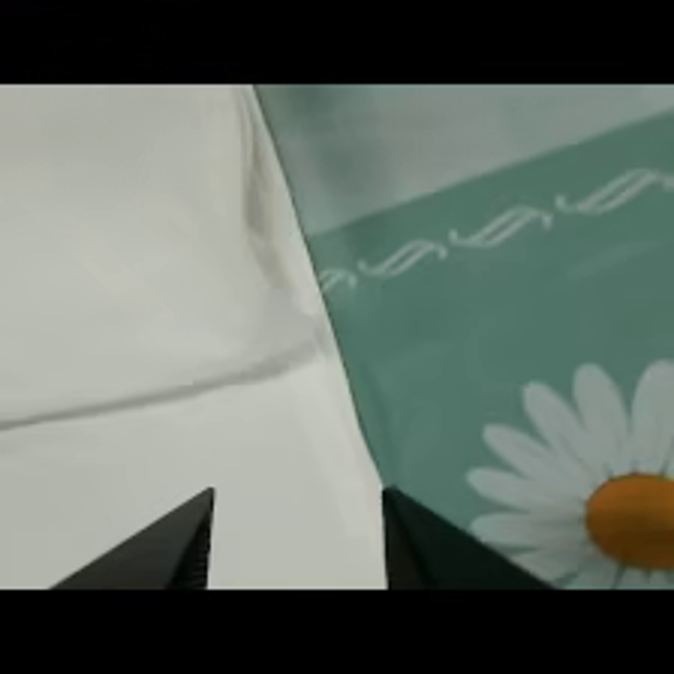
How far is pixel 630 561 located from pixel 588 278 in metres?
0.104

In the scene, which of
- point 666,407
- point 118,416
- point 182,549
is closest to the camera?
point 182,549

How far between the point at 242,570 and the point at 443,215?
20.2 centimetres

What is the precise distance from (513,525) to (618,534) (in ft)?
0.119

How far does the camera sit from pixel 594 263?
23.8 centimetres

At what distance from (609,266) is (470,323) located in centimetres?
5.1

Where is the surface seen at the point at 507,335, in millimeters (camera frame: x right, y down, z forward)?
(80, -15, 257)

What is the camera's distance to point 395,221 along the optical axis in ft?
0.872

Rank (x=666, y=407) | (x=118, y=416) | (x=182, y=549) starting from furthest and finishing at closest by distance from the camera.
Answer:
1. (x=118, y=416)
2. (x=666, y=407)
3. (x=182, y=549)

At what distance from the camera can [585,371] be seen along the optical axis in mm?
247

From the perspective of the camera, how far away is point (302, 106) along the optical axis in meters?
0.272

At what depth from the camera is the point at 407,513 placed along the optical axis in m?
0.175

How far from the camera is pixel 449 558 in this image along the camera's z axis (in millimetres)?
146

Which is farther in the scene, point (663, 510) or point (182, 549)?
point (663, 510)

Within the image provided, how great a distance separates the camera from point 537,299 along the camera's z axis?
25.0 centimetres

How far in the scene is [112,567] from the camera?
13.9 centimetres

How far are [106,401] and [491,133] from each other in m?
0.229

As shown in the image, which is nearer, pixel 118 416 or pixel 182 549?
pixel 182 549

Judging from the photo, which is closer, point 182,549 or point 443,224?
point 182,549

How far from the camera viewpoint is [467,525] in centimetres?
27.9

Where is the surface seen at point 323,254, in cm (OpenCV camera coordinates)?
(1.3, -5.0, 28.5)

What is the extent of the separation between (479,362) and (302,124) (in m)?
0.117

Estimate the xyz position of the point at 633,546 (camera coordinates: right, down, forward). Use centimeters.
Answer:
(12.3, 6.2, 24.9)
